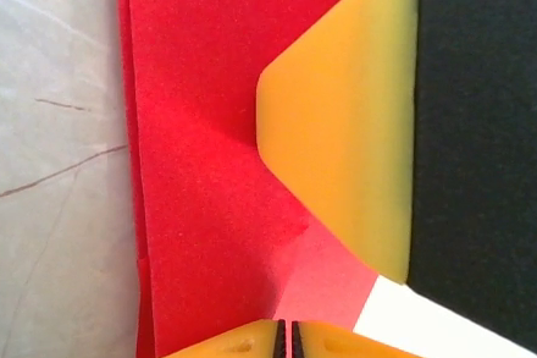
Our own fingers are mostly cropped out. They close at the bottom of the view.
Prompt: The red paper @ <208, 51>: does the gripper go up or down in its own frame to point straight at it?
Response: up

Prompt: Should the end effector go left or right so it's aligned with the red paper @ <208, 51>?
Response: left

